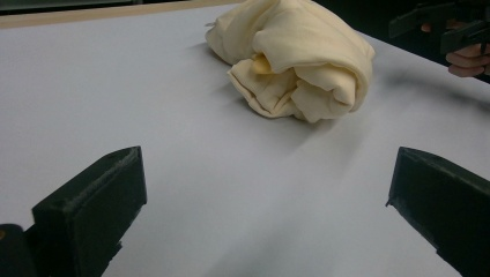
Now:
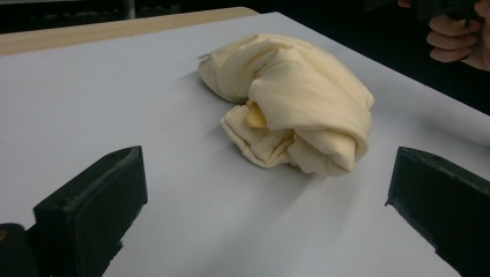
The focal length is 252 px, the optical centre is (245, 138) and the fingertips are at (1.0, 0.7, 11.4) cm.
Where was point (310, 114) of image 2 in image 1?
[311, 51]
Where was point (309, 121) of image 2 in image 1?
[309, 57]
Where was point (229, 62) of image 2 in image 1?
[234, 23]
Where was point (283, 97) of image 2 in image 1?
[285, 39]
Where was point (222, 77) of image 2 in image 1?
[228, 40]
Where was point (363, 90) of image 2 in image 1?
[363, 41]
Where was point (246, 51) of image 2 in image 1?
[250, 8]
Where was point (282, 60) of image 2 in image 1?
[283, 9]
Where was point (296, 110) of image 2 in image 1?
[297, 48]
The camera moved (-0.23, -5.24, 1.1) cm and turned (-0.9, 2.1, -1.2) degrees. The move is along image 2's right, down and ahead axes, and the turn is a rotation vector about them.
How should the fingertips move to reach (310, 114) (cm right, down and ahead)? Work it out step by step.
Match in image 1: (311, 51)
Lens distortion: small
With the camera's turn undone = (311, 51) rotated by (0.9, -2.1, 1.2) degrees = (303, 49)
Parallax in y = 49 - 114 = -65 px
Pixels from centre = 49 - 138 = -89 px
Depth = (focal length × move down - pixels from centre × move ahead) / parallax = (252 × (-5.24) - (-89) × 1.1) / (-65) = (-1320.48 - (-97.9)) / (-65) = -1222.58 / (-65) = 18.8 cm
Right of the camera = (x - centre x) × depth / focal length = (310 - 245) × 18.8 / 252 = 4.8 cm
Down from the camera = (y - centre y) × depth / focal length = (114 - 138) × 18.8 / 252 = -1.8 cm
From the fingertips = (right, down, depth) - fingertips = (4.8, -1.8, 18.8) - (1.0, 0.7, 11.4) = (3.8, -2.5, 7.4) cm
Between the fingers? no
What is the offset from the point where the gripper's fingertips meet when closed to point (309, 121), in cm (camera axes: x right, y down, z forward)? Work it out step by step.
Match in image 1: (309, 57)
Lens distortion: small
With the camera's turn undone = (309, 57) rotated by (0.9, -2.1, 1.2) degrees = (301, 55)
Parallax in y = 55 - 121 = -66 px
Pixels from centre = 55 - 138 = -83 px
Depth = (focal length × move down - pixels from centre × move ahead) / parallax = (252 × (-5.24) - (-83) × 1.1) / (-66) = (-1320.48 - (-91.3)) / (-66) = -1229.18 / (-66) = 18.6 cm
Right of the camera = (x - centre x) × depth / focal length = (309 - 245) × 18.6 / 252 = 4.7 cm
Down from the camera = (y - centre y) × depth / focal length = (121 - 138) × 18.6 / 252 = -1.3 cm
From the fingertips = (right, down, depth) - fingertips = (4.7, -1.3, 18.6) - (1.0, 0.7, 11.4) = (3.7, -2.0, 7.2) cm
Between the fingers? no
